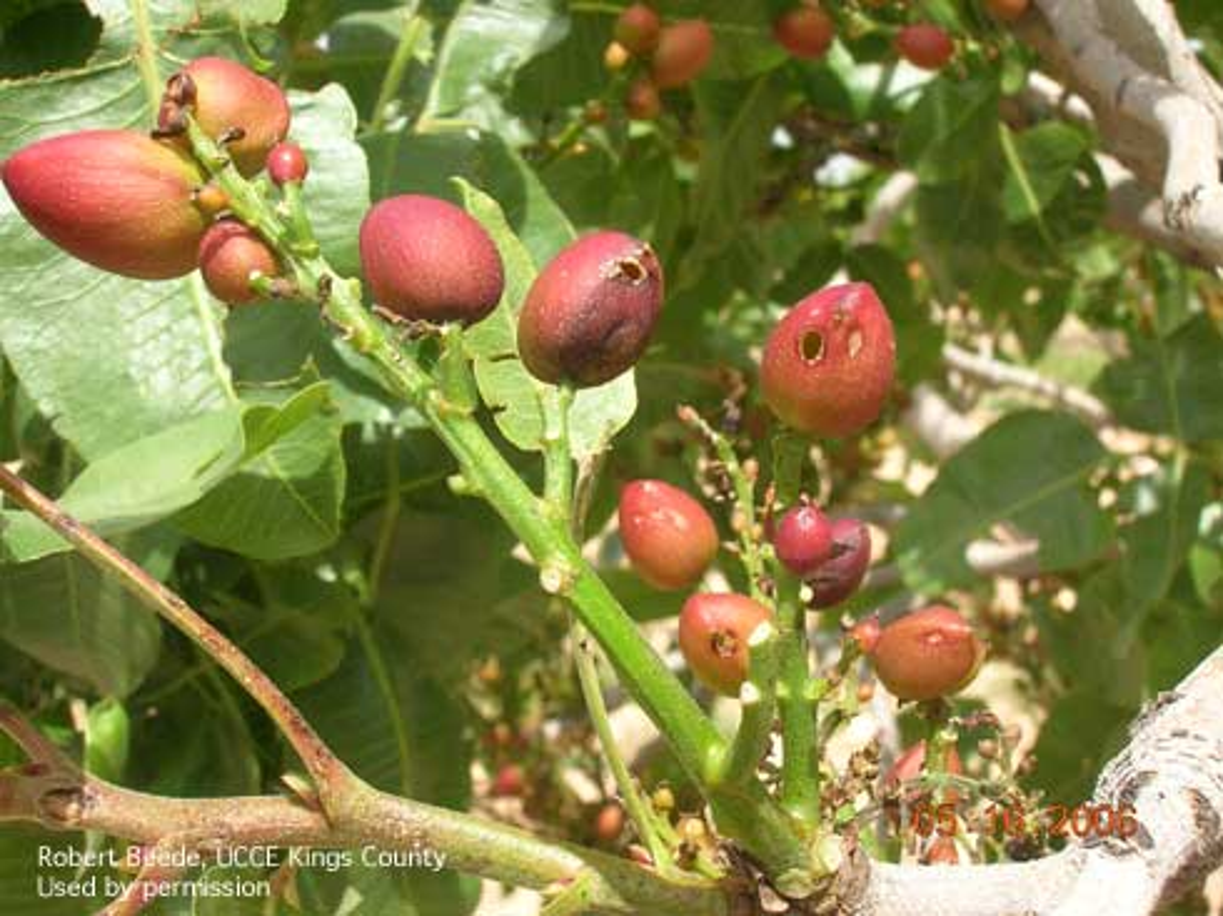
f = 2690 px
the small unripe fruit at (832, 360) physical width (centimetres): 1.5
real distance the green leaf at (1007, 492) to the small unripe fruit at (832, 360) (centimetres): 23.0
the fruit stalk at (525, 525) max extent (centimetres): 11.1
far object the small unripe fruit at (832, 360) vs the green leaf at (1007, 492): green leaf
